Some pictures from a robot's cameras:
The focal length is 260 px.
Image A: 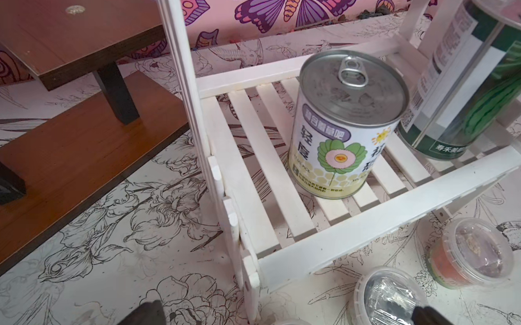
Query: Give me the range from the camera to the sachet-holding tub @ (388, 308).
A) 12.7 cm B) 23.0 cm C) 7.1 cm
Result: B) 23.0 cm
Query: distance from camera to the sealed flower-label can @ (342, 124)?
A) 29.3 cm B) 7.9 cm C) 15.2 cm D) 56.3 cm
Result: C) 15.2 cm
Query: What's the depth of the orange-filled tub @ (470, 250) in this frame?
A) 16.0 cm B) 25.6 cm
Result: B) 25.6 cm
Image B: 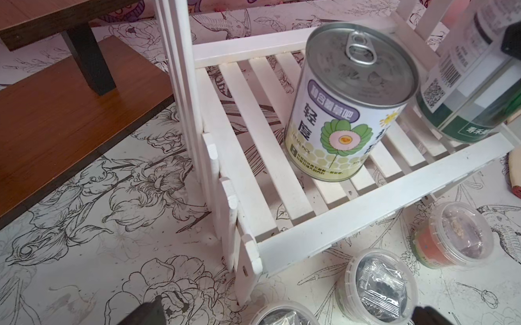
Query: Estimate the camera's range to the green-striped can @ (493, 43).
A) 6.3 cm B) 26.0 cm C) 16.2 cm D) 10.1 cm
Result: C) 16.2 cm
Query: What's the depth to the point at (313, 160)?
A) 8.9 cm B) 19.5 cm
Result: B) 19.5 cm
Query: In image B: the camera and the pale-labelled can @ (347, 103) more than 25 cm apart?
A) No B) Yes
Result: A) No
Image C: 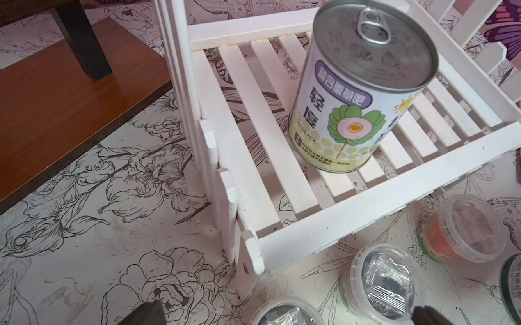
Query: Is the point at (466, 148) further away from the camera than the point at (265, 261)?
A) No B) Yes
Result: B) Yes
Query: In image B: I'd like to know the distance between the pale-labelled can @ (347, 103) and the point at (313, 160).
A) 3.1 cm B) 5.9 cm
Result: B) 5.9 cm
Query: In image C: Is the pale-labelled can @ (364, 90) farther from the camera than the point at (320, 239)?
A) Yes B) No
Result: B) No
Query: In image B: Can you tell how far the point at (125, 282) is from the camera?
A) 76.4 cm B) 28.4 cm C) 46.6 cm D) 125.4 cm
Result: B) 28.4 cm
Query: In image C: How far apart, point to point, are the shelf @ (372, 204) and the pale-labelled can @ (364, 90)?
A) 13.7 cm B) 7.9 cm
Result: B) 7.9 cm
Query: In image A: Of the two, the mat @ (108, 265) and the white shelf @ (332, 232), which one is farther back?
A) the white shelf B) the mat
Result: B) the mat
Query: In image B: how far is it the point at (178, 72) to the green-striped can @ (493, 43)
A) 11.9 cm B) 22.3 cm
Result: B) 22.3 cm
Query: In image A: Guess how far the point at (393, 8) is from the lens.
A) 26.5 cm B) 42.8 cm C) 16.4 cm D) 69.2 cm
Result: D) 69.2 cm
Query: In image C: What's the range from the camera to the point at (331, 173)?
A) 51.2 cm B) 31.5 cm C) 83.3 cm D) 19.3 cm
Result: D) 19.3 cm
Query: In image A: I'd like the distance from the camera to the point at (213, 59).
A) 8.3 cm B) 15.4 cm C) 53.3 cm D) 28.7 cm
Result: C) 53.3 cm
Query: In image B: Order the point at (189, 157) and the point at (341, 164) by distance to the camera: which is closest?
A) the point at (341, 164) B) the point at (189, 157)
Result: A) the point at (341, 164)
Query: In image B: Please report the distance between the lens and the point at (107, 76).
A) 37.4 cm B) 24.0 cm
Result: A) 37.4 cm
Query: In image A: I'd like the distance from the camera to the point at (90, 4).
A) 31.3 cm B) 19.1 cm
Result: A) 31.3 cm
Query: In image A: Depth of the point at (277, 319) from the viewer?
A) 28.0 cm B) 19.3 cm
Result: A) 28.0 cm
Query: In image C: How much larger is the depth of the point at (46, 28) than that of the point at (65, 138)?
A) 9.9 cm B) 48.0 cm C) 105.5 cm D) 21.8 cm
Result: A) 9.9 cm
